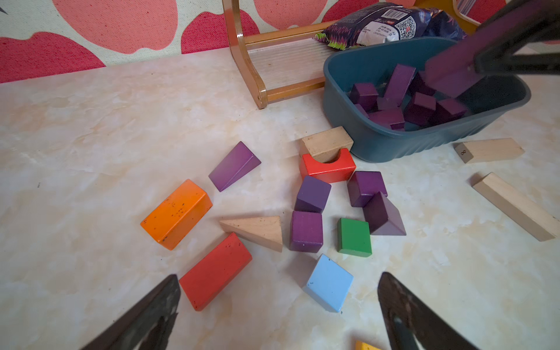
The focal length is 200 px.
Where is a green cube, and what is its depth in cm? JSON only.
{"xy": [354, 238], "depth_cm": 19.5}
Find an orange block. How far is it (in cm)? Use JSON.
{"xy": [177, 214], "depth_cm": 19.0}
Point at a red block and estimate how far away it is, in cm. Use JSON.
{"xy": [215, 269], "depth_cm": 17.8}
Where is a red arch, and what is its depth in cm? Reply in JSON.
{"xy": [327, 168], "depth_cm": 22.4}
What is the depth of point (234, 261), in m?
0.181
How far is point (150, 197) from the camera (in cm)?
23.1
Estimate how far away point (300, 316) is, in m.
0.173
